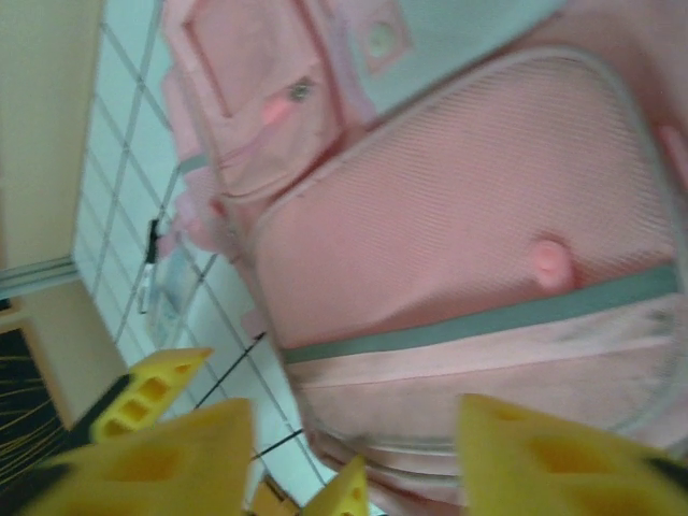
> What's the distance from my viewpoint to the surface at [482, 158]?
~0.169 m
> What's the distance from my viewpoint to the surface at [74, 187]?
~0.702 m
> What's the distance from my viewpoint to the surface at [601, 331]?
~0.151 m
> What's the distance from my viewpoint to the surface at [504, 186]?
~0.165 m
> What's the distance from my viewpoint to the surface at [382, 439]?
~0.222 m
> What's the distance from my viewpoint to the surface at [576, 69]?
~0.140 m
